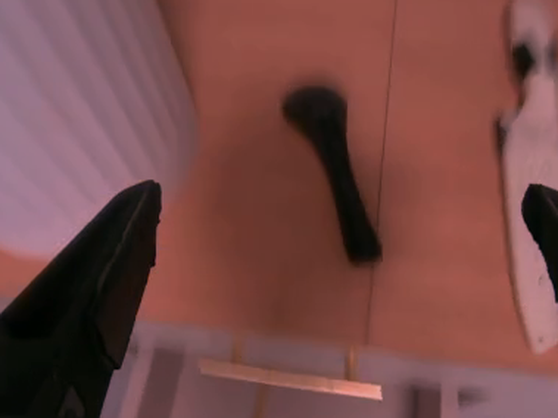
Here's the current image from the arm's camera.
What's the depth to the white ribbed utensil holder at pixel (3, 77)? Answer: 6.9 in.
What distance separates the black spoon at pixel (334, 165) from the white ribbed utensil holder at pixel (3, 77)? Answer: 7.4 in.
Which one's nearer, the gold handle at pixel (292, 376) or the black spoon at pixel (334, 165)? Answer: The black spoon.
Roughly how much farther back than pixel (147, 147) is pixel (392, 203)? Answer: 2.2 in.
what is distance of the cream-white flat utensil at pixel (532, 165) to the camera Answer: 12.5 in.
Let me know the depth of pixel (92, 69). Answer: 8.0 in.
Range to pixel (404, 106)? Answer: 13.9 in.
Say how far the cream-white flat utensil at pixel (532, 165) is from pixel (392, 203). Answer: 3.9 in.
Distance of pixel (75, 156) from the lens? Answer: 8.8 in.
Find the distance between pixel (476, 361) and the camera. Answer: 10.8 in.
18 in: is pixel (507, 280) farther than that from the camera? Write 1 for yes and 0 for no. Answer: 0
